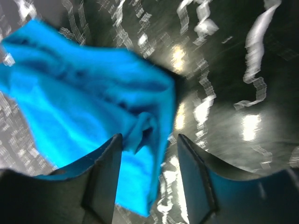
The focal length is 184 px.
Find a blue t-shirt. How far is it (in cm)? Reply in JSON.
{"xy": [89, 103], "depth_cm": 17.6}
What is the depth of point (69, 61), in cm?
20.9
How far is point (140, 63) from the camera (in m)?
0.175
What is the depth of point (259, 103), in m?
0.144
